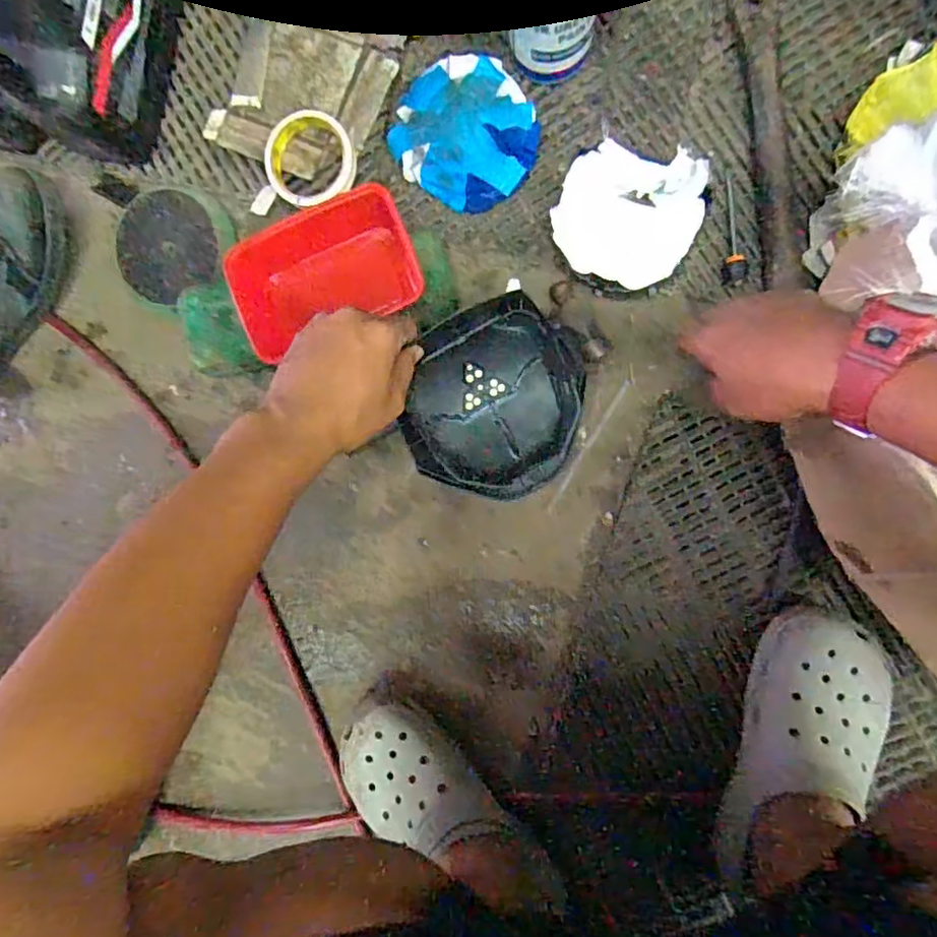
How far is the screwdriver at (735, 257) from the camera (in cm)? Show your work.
Edges: (729, 174), (729, 287)
Physical size across the line of sight: about 11.0 cm
Size in pixels = 287 - 174 = 113 px
Focal length: about 600 px
Distance = focal length * physical size / size in pixels = 600 * 11.0 / 113 = 58.4 cm
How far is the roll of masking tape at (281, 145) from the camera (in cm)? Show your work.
Edges: (307, 109), (307, 208)
Physical size across the line of sight: about 10.4 cm
Size in pixels = 208 - 109 = 99 px
Distance = focal length * physical size / size in pixels = 600 * 10.4 / 99 = 63.0 cm
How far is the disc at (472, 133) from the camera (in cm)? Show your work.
Edges: (418, 75), (509, 197)
Physical size across the line of sight: about 15.6 cm
Size in pixels = sqrt((509 - 418)^2 + (197 - 75)^2) = 152 px
Distance = focal length * physical size / size in pixels = 600 * 15.6 / 152 = 61.6 cm
